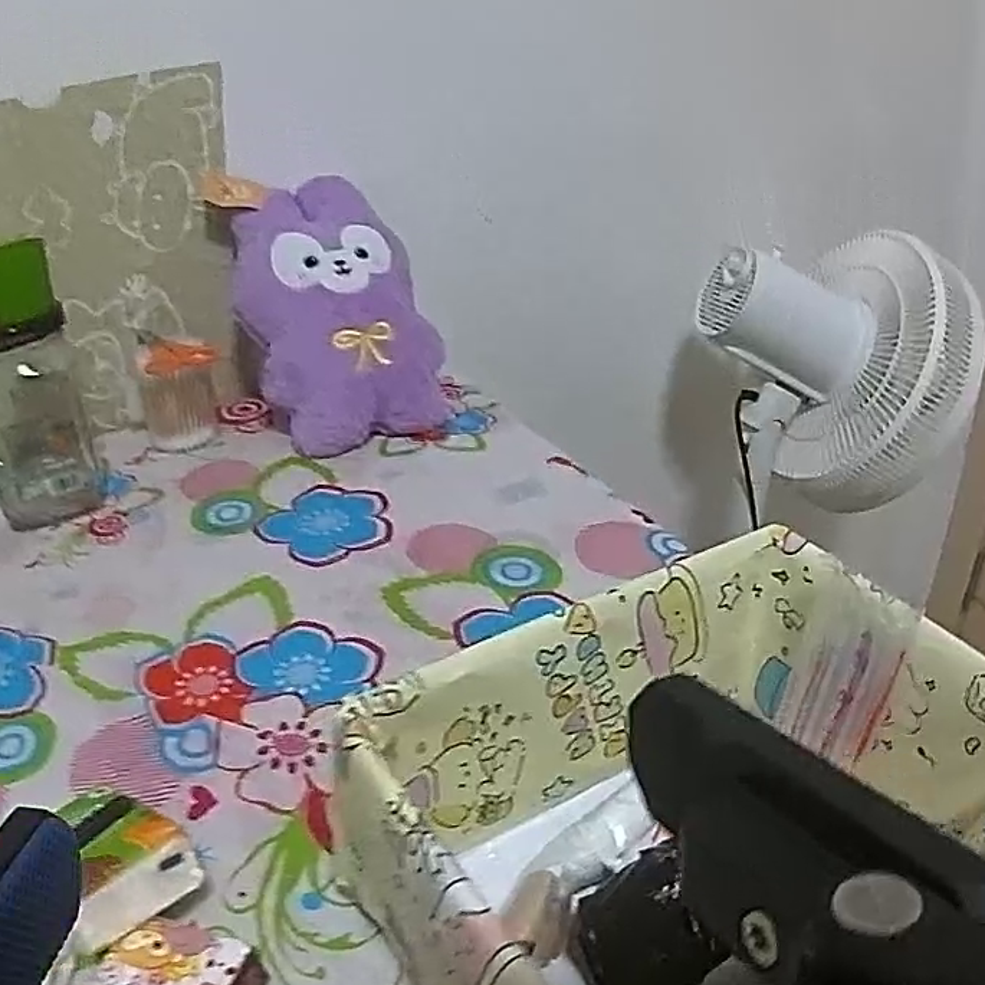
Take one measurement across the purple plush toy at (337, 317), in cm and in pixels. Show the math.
Actual size ~ 11.7 cm
Opposite edges: (262, 344), (412, 291)
Apparent size = sqrt((412 - 262)**2 + (344 - 291)**2) = 159 px
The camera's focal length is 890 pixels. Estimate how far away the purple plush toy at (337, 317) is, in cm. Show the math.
Depth = focal length * actual size / apparent size = 890 * 11.7 / 159 = 65.5 cm
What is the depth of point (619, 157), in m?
0.766
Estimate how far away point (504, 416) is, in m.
0.660
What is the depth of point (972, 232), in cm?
102.3
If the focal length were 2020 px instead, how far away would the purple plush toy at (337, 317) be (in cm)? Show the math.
Depth = focal length * actual size / apparent size = 2020 * 11.7 / 159 = 148.6 cm
